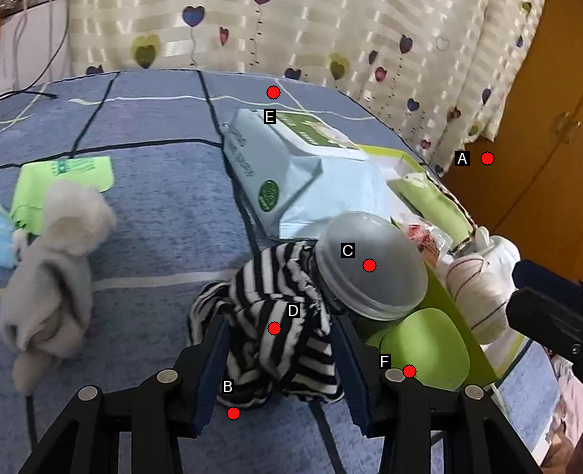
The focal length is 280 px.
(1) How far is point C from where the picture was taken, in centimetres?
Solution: Around 14.5 centimetres
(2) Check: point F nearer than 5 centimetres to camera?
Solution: No
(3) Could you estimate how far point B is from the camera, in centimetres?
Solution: Around 12.1 centimetres
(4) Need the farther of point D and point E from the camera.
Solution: Point E
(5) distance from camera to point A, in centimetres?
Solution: Around 82.6 centimetres
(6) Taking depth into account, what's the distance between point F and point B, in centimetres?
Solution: Around 9.1 centimetres
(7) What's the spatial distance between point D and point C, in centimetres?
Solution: Around 6.2 centimetres
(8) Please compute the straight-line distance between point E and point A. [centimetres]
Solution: Around 86.0 centimetres
